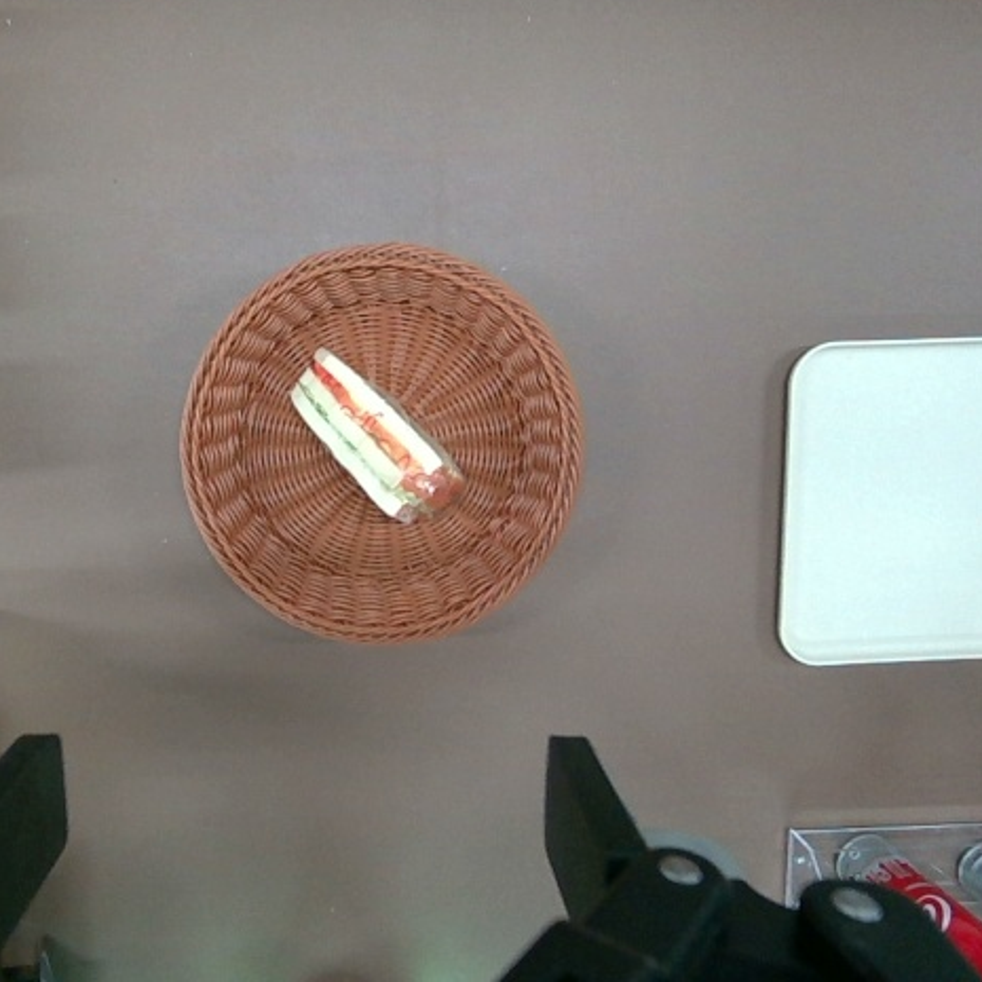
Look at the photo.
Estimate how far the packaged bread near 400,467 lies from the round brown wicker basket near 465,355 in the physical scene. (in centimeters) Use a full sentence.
From the round brown wicker basket near 465,355 to the packaged bread near 400,467 it is 11.0 centimeters.

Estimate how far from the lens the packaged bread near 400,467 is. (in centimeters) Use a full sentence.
From the viewpoint of this photo, the packaged bread near 400,467 is 54.6 centimeters away.

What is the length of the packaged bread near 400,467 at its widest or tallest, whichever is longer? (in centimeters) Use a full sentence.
Taking its longest dimension, the packaged bread near 400,467 measures about 13.3 centimeters.

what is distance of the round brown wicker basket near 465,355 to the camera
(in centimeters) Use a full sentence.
From the look of it, the round brown wicker basket near 465,355 is 59.9 centimeters from the camera.

